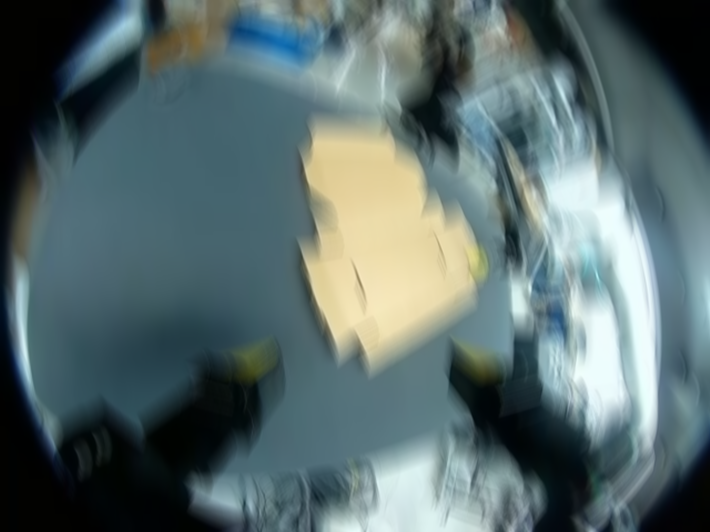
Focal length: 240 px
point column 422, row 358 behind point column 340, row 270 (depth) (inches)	2.5
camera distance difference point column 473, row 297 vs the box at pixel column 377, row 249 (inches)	5.9
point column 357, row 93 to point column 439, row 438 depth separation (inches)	50.0
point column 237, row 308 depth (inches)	9.4
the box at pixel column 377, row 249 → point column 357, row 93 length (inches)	80.4
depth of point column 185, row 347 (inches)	7.5
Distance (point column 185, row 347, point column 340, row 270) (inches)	9.0
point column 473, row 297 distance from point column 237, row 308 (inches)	19.9
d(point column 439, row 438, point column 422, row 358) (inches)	7.9
